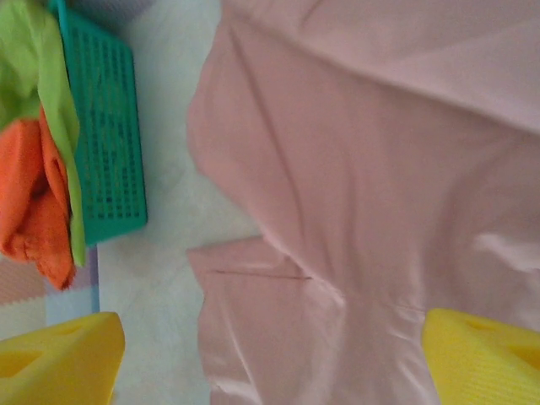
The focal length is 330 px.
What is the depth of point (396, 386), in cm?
23.7
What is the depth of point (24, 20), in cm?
41.7
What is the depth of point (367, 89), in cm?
24.3
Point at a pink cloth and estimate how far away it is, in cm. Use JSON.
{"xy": [392, 198], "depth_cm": 23.3}
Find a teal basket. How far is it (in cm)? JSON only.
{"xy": [98, 58], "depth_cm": 44.6}
